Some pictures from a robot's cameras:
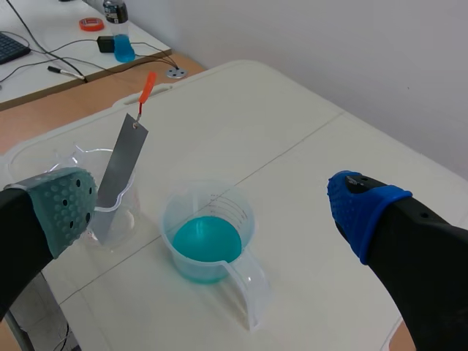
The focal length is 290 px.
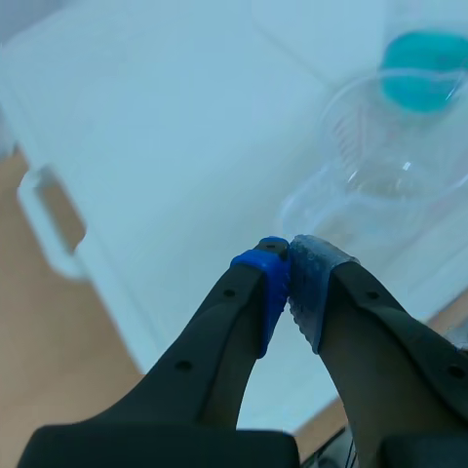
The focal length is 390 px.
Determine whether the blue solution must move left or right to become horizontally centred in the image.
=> Left.
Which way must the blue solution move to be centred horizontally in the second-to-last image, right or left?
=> Right.
